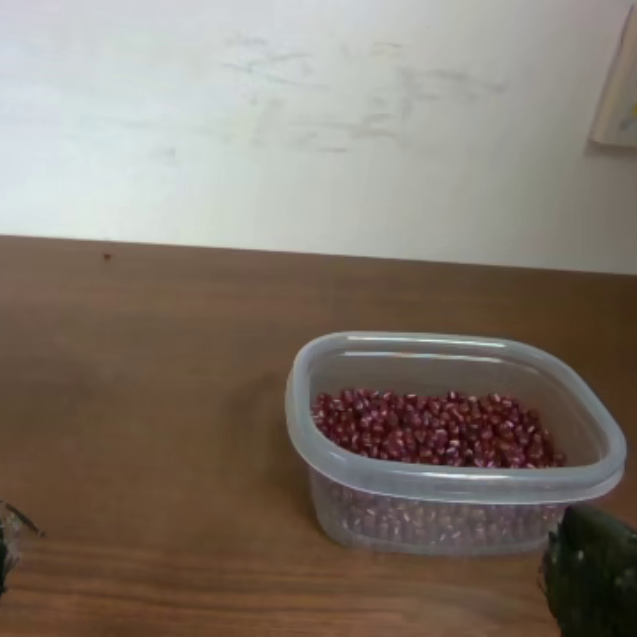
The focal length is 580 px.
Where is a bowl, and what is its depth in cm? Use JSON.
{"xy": [423, 510], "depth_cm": 26.5}
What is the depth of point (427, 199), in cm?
60.2
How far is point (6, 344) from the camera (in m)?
0.436
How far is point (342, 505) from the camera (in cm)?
27.5
